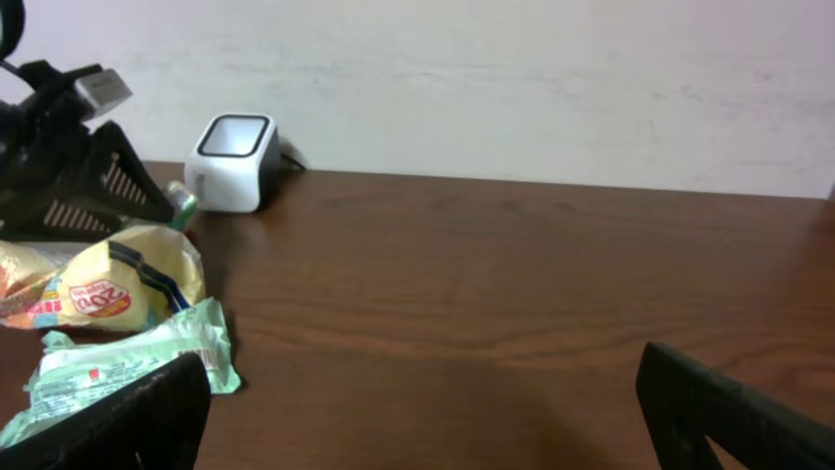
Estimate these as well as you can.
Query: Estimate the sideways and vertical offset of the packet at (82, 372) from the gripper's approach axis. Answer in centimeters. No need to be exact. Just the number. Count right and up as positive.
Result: [-20, -11]
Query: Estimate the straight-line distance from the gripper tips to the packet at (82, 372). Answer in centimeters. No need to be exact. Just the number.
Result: 26
